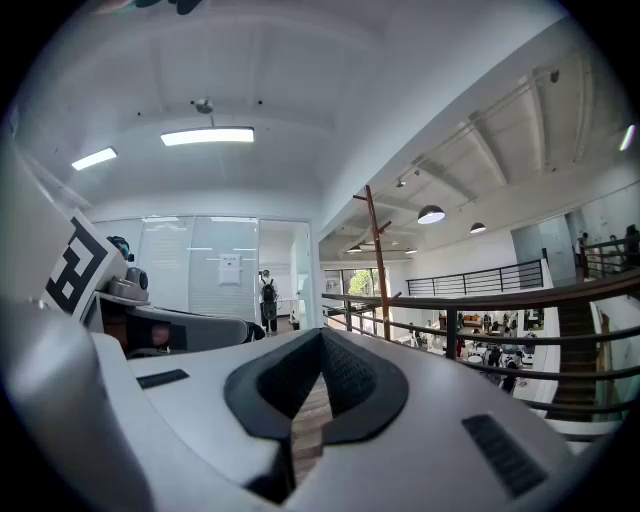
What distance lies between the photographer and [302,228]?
10.476ft

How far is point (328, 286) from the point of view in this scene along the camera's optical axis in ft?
20.775

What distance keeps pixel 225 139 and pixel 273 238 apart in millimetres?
3724

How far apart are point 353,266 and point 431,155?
4665 mm

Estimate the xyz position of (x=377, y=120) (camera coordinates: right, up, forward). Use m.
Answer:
(0.586, 1.413, 1.224)

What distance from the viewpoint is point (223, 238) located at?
7.457ft

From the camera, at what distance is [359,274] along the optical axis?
663.2cm

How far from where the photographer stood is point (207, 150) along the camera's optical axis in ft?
6.395

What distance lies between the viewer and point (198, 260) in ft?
6.764

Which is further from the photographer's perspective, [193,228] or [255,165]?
[255,165]

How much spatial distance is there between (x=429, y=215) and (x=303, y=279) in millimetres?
2676

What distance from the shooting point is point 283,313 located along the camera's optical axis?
4934 millimetres

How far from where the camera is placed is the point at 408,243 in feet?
19.749

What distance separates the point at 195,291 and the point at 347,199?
2672mm

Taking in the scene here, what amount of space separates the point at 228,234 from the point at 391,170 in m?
2.524

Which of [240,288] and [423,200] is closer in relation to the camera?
[240,288]

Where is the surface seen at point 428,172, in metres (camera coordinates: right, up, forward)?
(2.509, 1.941, 2.863)

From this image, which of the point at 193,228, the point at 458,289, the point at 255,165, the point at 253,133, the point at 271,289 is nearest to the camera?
the point at 253,133

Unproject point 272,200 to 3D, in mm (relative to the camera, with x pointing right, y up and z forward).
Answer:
(-918, 1019, 2663)

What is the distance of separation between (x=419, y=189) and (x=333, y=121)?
299.1 centimetres

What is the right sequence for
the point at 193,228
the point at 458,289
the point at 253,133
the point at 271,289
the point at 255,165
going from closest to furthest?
the point at 253,133 → the point at 193,228 → the point at 255,165 → the point at 271,289 → the point at 458,289

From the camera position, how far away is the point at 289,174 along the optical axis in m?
2.884

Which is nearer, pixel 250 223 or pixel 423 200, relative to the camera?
pixel 250 223
